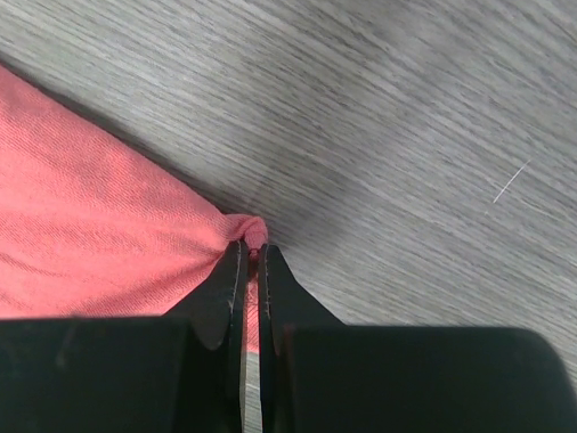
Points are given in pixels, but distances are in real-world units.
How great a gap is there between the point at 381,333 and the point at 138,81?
118 mm

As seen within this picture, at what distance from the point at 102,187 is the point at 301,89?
0.069 m

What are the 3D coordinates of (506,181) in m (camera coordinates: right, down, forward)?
(0.072, -0.012, 0.150)

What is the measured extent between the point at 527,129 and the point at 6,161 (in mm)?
162

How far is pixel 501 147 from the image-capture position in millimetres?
144

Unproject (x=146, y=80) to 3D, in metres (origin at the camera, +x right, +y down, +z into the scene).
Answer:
(-0.042, -0.040, 0.129)

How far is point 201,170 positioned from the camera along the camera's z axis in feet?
0.469

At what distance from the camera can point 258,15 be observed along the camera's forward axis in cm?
12.2

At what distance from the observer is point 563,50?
131mm

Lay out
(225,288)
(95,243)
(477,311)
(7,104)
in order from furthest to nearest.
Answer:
(477,311)
(95,243)
(7,104)
(225,288)

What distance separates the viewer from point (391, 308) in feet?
0.567

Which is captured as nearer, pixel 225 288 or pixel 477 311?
pixel 225 288

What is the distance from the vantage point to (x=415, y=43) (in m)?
0.128

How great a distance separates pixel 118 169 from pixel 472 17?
0.371 feet

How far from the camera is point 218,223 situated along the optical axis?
145mm

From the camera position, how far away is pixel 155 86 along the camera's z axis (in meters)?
0.130

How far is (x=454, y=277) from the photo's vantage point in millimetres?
167

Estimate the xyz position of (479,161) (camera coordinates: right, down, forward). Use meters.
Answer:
(0.061, -0.018, 0.146)

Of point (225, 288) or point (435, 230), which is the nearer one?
point (225, 288)

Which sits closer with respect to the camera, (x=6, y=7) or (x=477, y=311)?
(x=6, y=7)

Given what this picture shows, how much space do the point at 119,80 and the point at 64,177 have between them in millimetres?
35

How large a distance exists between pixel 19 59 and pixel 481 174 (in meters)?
0.147

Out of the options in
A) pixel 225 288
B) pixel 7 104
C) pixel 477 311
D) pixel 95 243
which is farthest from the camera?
pixel 477 311
